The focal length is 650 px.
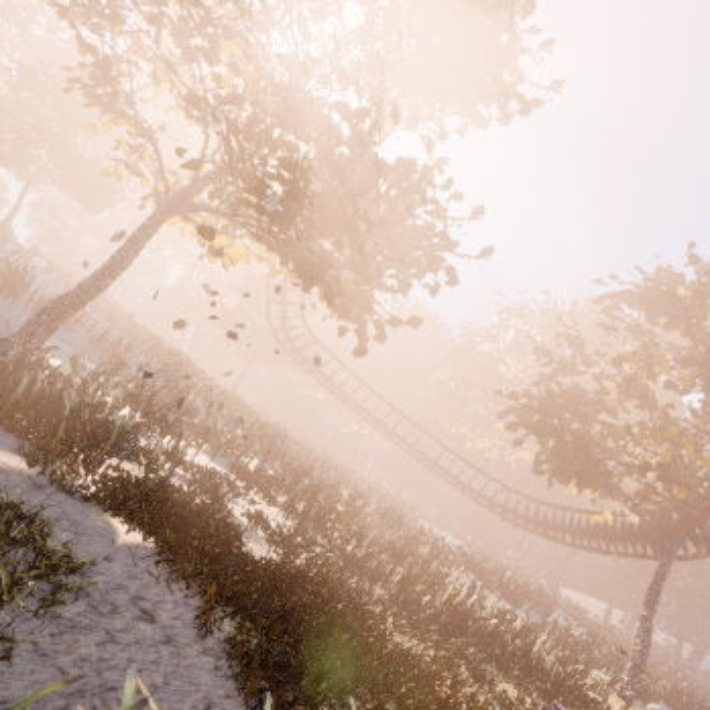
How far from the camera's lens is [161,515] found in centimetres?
1061

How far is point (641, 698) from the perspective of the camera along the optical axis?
86.1 ft

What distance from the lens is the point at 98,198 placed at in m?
44.9

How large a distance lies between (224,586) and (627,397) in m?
21.0

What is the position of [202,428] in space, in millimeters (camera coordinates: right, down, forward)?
(-5672, 2923, 24877)

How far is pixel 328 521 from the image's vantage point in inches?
844

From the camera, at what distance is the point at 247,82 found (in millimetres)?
14776

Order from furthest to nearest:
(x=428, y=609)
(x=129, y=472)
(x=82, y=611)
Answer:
(x=428, y=609) → (x=129, y=472) → (x=82, y=611)

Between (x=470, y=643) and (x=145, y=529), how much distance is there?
1035 cm

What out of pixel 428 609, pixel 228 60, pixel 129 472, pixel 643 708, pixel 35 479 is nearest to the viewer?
pixel 35 479

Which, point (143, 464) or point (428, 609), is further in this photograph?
point (428, 609)

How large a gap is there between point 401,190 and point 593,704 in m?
15.2

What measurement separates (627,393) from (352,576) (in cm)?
1481

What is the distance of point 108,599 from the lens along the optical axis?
7098 millimetres

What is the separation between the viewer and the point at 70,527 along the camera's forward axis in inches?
342

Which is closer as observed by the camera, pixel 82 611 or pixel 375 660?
pixel 82 611

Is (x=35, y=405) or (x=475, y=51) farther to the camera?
(x=475, y=51)

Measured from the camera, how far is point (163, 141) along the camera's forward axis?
53.7m

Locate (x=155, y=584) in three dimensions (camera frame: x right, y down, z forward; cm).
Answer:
(-256, 301, 828)

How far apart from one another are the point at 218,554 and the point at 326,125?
338 inches

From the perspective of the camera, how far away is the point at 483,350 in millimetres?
67604

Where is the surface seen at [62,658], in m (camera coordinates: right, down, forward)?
(-2.47, 2.58, 5.37)

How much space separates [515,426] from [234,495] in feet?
43.4
